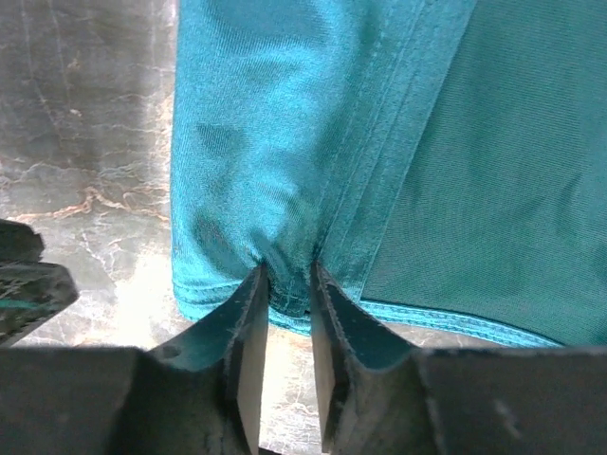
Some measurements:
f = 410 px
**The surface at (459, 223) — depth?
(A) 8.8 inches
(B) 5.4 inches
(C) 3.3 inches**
B

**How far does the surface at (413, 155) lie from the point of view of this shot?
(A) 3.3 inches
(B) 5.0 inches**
B

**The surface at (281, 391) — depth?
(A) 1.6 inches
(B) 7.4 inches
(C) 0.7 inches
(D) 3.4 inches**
B

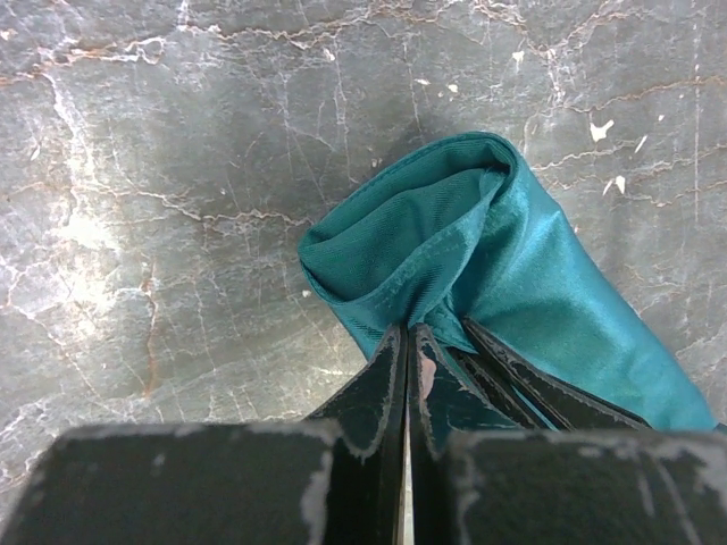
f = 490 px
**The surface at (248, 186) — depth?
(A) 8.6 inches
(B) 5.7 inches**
B

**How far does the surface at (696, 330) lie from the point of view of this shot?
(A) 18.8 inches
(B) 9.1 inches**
B

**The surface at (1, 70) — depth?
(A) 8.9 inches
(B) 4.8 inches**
B

